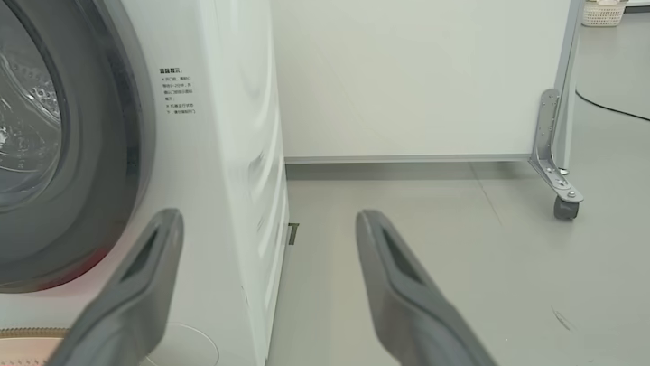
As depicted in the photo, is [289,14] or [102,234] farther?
[289,14]

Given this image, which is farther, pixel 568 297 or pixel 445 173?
pixel 445 173

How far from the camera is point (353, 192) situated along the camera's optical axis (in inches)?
44.69

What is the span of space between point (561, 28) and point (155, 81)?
0.846 metres

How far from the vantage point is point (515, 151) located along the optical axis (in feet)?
3.574

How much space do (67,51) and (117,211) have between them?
152 millimetres

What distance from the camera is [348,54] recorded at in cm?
97.5

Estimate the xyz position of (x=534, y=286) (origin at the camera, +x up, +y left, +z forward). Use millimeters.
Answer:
(-177, -355, 821)

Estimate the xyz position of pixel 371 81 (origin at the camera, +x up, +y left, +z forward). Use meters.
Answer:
(0.219, -0.093, 1.004)

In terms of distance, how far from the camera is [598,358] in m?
0.681

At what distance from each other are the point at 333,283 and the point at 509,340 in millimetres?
294

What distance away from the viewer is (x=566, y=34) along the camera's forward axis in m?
0.962

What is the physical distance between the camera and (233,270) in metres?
0.503

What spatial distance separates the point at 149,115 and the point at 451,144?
80.9 cm

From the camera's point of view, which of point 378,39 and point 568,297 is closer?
point 568,297

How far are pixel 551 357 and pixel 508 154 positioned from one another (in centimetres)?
52.7

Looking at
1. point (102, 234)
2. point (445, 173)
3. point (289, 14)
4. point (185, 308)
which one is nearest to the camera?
point (102, 234)

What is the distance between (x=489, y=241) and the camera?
939 mm

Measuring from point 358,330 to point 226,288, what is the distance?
293 millimetres

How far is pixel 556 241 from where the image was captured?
0.936 metres

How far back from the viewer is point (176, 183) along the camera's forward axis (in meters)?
0.448

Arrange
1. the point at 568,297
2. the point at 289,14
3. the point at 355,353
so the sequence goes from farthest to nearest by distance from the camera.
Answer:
1. the point at 289,14
2. the point at 568,297
3. the point at 355,353

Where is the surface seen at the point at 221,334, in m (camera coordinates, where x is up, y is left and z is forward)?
(-0.194, 0.134, 0.553)
